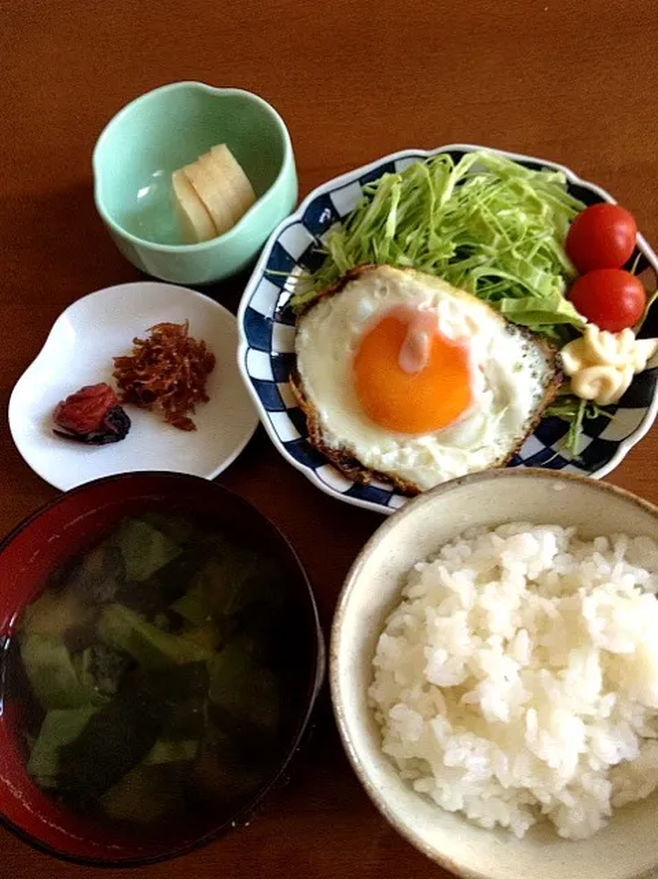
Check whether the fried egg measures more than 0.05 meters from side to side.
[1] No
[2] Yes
2
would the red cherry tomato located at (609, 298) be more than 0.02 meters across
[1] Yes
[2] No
1
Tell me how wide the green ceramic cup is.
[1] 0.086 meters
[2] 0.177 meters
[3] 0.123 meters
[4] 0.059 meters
1
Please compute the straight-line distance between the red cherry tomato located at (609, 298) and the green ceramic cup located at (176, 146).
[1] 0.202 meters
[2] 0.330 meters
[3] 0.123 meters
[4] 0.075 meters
1
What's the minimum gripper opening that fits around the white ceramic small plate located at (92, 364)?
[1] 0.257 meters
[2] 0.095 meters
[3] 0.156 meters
2
